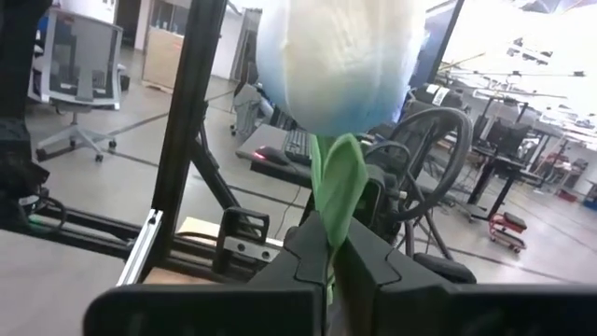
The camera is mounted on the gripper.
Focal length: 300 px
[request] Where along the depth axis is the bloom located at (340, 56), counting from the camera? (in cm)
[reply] about 7.3 cm
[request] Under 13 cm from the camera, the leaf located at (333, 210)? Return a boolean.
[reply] true
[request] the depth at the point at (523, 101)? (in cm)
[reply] about 412.7 cm
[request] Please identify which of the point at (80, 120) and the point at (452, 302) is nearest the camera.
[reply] the point at (452, 302)
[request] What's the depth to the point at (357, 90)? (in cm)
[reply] about 7.5 cm
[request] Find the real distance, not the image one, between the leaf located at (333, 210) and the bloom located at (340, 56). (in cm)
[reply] about 4.1 cm
